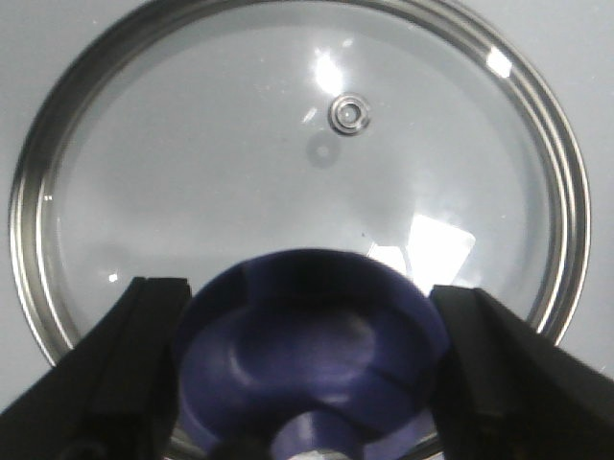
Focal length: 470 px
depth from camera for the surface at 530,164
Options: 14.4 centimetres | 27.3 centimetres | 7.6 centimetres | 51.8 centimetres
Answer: 14.4 centimetres
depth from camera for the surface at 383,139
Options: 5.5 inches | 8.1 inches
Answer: 5.5 inches
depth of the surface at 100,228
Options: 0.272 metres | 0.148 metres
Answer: 0.148 metres
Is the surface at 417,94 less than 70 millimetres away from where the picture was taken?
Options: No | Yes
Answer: No
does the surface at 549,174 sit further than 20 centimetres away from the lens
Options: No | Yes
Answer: No
